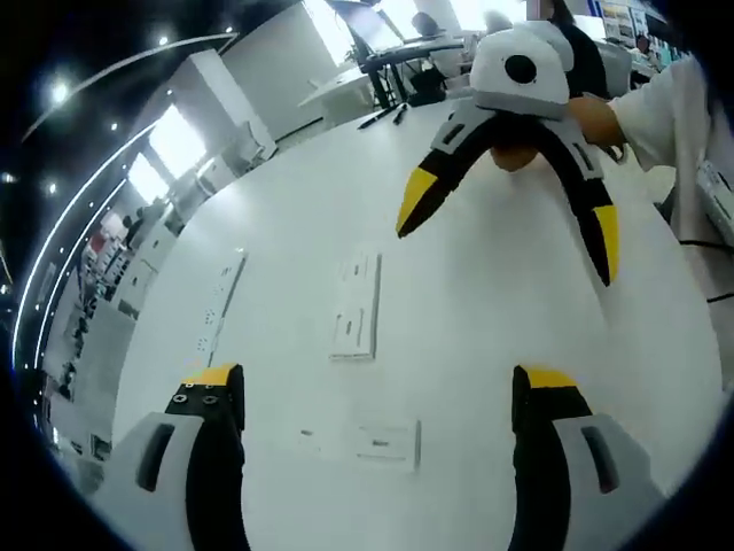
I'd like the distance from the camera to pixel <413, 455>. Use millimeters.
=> about 126 millimeters
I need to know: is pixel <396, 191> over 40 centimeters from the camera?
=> no
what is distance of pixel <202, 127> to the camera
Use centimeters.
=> about 231.0 centimeters
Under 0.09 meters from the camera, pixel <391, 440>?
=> no
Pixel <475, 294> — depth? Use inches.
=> about 7.1 inches
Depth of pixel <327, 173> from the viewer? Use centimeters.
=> about 41.0 centimeters
